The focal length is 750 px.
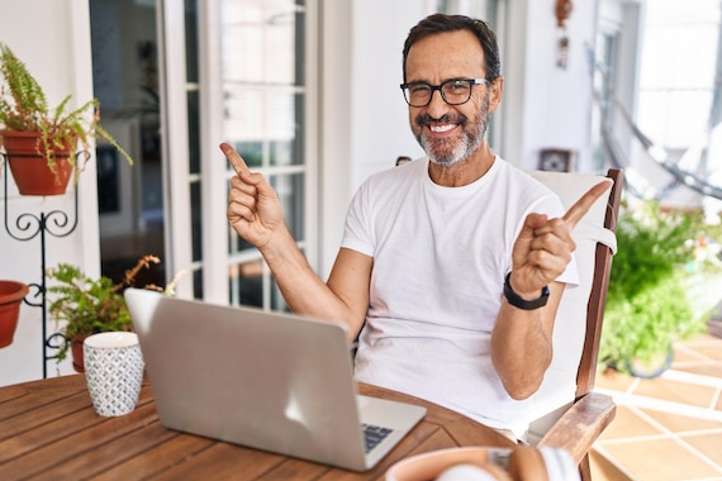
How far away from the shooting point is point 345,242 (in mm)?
1585

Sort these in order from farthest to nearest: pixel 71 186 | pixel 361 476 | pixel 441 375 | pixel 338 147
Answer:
pixel 338 147 → pixel 71 186 → pixel 441 375 → pixel 361 476

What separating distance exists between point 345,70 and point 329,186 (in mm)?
498

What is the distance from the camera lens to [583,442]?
1114 mm

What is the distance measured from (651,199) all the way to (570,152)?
1.16 metres

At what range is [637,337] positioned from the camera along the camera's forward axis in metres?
3.12

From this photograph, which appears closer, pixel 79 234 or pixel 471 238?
pixel 471 238

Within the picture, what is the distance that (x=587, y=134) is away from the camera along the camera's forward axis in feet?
19.4

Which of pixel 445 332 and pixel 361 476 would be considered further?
pixel 445 332

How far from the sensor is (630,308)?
3.12 meters

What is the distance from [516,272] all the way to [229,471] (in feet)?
1.66

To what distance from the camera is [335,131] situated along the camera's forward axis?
3.18 m

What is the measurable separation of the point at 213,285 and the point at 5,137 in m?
1.12

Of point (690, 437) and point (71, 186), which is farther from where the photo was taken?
point (690, 437)

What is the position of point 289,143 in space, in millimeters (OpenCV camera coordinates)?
(-300, -406, 3124)

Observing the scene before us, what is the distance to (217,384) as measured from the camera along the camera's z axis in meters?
0.91

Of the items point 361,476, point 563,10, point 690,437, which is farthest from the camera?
point 563,10

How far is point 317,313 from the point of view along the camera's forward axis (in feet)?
4.82

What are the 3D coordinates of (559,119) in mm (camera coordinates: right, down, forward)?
(1427, -871, 5348)

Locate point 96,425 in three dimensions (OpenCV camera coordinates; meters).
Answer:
(-0.36, 0.25, 1.02)

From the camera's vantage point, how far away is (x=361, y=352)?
152 cm

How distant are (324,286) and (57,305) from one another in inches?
33.3

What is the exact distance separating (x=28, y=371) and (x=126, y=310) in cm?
41
